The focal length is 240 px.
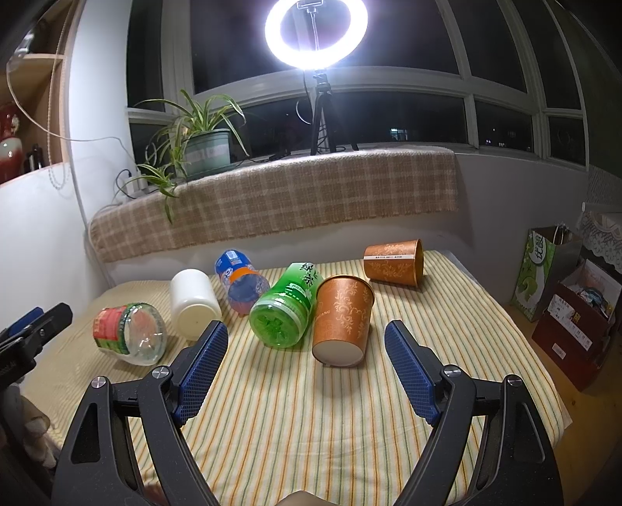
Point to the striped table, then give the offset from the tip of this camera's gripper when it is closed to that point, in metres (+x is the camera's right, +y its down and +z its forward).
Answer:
(295,420), offset (-0.011, 0.112, 0.056)

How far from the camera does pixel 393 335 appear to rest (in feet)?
0.34

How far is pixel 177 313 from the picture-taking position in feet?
0.87

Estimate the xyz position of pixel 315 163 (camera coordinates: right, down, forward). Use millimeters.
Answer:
(17, -173, 412)

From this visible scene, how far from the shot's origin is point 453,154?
38.4cm

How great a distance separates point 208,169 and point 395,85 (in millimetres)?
1044

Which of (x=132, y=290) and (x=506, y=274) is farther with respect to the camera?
(x=506, y=274)

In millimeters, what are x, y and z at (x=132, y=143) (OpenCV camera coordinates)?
(-679, -449, 670)

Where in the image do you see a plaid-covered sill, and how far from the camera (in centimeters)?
(280, 202), 44.4 centimeters

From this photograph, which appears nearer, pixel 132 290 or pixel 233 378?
pixel 233 378

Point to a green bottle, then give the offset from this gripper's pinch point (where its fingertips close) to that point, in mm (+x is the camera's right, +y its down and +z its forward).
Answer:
(285,311), offset (-23, 19, 120)

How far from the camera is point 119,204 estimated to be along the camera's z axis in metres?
0.59

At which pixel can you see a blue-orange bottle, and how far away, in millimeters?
(241,280), 321 millimeters

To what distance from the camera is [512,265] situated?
19.58 inches

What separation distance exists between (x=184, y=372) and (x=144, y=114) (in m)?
1.11

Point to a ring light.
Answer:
(317,30)

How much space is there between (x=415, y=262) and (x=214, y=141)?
0.53 metres

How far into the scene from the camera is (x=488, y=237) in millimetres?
465

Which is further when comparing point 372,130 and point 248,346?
point 372,130

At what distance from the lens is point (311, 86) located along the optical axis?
0.94m

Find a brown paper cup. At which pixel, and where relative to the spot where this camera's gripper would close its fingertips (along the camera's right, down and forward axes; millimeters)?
[342,318], offset (34, 22, 97)

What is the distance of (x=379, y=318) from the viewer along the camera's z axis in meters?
0.29

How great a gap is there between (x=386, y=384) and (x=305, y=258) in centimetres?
32.6
